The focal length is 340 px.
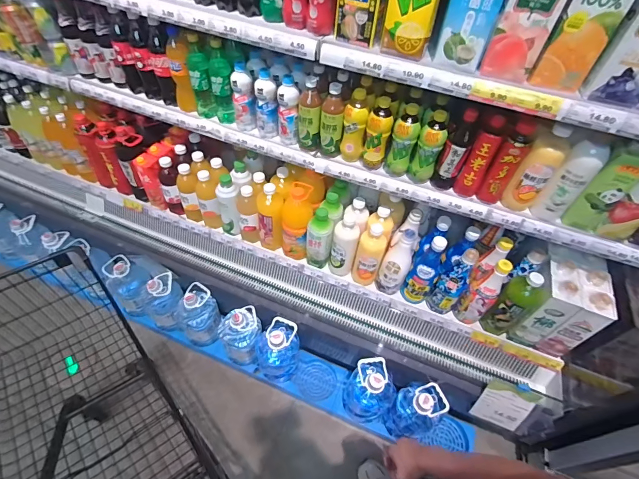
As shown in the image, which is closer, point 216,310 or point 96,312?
point 96,312

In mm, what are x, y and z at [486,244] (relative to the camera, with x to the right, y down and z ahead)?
(556, 16, 1144)

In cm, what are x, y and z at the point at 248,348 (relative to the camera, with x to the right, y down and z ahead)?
(-26.7, 40.9, 129.9)

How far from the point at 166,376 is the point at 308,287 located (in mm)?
662

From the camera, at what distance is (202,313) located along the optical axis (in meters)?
1.349

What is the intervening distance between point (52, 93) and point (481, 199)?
163.6 centimetres

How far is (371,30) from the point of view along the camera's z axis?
2.448ft

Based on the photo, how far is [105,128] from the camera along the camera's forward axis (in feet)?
4.055

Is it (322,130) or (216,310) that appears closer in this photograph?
(322,130)

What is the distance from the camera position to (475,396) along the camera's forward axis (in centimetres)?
108.6

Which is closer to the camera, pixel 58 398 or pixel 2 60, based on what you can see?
pixel 58 398

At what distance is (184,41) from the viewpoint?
0.973m

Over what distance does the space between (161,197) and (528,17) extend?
125.2 cm

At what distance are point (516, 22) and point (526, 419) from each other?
3.446 feet

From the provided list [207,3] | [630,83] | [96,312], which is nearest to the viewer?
[630,83]

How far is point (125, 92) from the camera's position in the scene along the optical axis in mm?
1157

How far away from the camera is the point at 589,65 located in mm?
650

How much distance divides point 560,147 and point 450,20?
38.0cm

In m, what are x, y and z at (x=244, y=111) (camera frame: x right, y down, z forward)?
(-0.222, -0.379, 1.024)

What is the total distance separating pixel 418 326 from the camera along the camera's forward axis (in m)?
1.183

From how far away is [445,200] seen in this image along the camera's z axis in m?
0.978

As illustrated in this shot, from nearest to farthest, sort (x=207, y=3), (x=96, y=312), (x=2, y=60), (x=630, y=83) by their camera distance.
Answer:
(x=630, y=83)
(x=207, y=3)
(x=96, y=312)
(x=2, y=60)

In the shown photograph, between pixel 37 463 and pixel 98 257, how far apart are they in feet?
2.578
